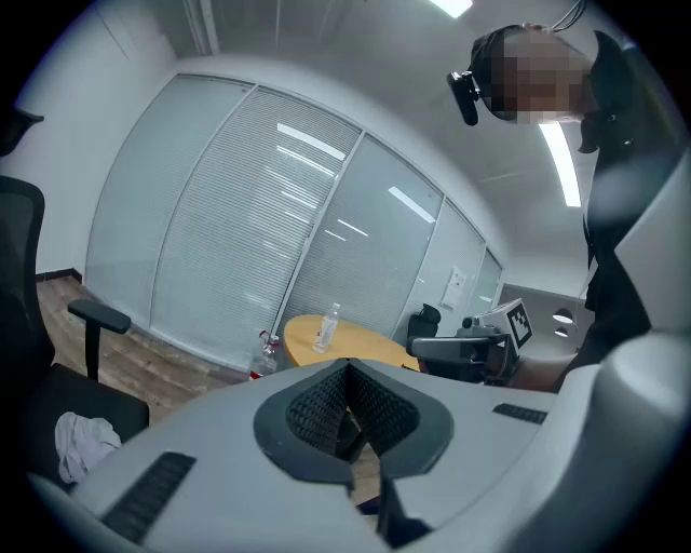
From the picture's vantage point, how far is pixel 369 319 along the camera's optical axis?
149.3cm

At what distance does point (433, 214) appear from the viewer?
61.79 inches

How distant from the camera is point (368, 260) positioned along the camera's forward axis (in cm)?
140.7

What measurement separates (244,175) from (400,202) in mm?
1355

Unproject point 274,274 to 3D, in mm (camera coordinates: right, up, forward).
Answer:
(-554, 53, 1192)

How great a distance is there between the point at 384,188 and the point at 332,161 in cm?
52.6

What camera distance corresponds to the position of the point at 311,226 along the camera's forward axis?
122.8cm

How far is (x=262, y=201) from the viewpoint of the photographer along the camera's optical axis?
1.078 meters

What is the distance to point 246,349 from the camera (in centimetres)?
118.9

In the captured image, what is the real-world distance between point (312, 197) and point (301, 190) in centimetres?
9.9

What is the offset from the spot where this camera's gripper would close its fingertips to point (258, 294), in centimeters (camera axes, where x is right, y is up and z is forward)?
(-69.1, -4.4, 106.0)

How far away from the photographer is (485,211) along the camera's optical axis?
1.882 m

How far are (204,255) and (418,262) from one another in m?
1.891

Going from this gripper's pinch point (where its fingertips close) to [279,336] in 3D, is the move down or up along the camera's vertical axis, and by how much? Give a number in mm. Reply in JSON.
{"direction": "down", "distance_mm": 399}

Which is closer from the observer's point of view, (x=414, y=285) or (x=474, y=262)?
(x=414, y=285)

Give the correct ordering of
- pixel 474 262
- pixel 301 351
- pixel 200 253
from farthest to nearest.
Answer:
1. pixel 474 262
2. pixel 200 253
3. pixel 301 351

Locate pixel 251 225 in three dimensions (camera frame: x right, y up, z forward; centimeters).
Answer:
(-71.4, 42.2, 107.8)

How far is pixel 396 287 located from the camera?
1.538 metres

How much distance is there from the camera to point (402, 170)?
1379 millimetres

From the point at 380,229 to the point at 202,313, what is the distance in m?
1.654

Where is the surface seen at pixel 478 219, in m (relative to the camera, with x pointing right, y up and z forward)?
(1.848, 0.871, 1.843)

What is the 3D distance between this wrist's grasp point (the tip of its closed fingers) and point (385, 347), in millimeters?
1105

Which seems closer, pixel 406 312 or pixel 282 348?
pixel 282 348

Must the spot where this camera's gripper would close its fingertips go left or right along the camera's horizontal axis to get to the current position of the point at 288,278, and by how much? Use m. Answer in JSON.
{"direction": "left", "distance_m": 0.462}

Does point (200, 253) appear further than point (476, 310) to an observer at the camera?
No

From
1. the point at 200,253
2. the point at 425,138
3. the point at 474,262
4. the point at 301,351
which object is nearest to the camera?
the point at 301,351

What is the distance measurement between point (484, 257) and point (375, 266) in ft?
6.239
